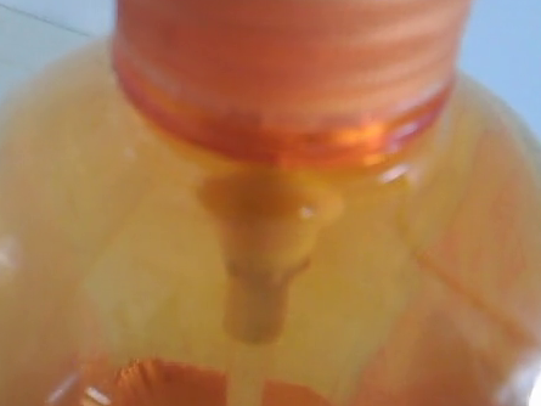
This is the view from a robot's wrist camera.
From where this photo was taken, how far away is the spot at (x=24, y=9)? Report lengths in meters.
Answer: ~0.412 meters
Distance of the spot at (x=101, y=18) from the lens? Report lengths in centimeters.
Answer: ~40.5 centimeters
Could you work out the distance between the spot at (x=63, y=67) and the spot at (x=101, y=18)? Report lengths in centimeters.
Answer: ~4.8 centimeters
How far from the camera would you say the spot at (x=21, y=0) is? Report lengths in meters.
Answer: ~0.406 meters
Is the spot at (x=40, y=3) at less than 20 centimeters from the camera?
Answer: no
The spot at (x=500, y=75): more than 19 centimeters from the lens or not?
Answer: yes
